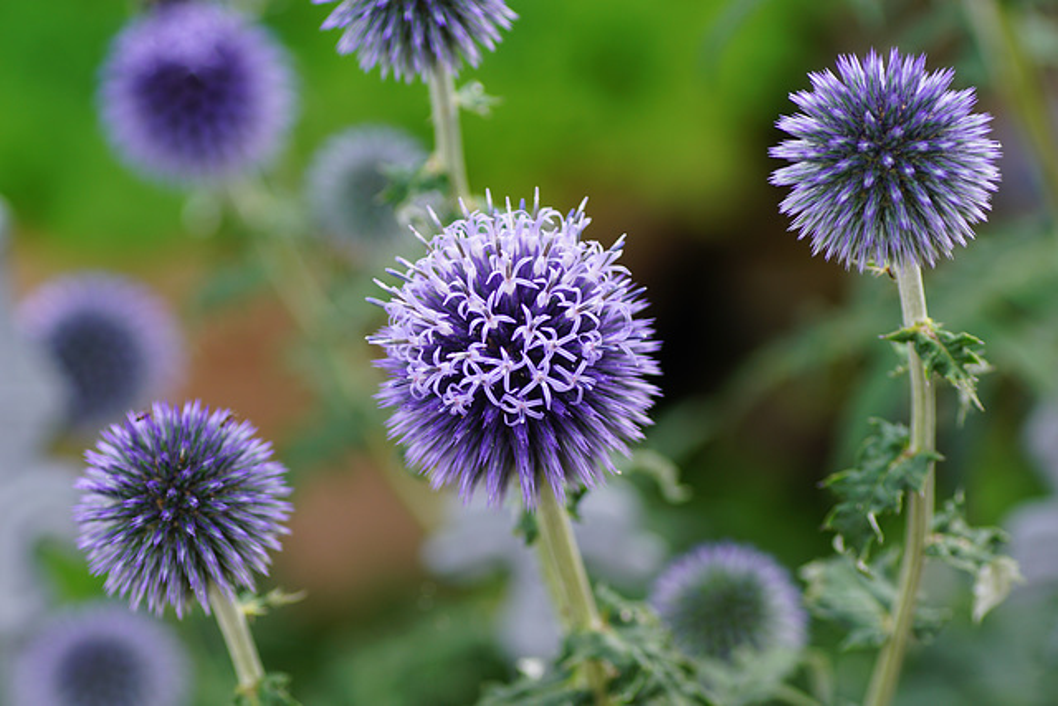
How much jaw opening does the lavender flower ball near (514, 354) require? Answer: 1.7in
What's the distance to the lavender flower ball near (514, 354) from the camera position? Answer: 10.2in
